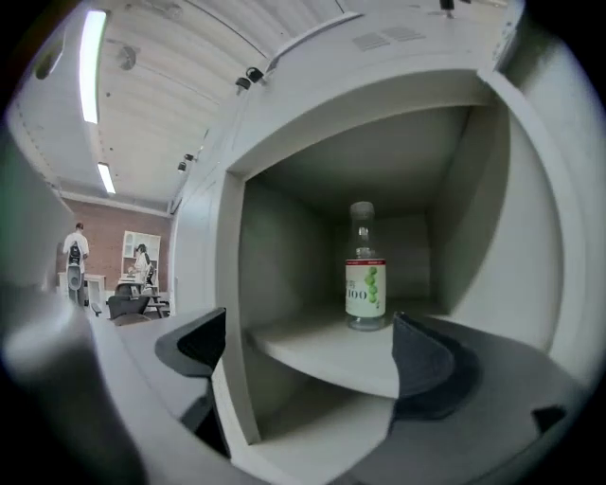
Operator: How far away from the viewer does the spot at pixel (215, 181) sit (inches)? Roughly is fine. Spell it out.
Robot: Seven inches.
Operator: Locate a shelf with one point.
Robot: (322, 346)
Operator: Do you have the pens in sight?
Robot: No.
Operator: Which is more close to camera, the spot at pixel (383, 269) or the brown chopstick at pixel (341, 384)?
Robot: No brown chopstick in this image.
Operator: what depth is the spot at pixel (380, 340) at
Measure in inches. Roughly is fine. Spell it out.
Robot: Six inches.
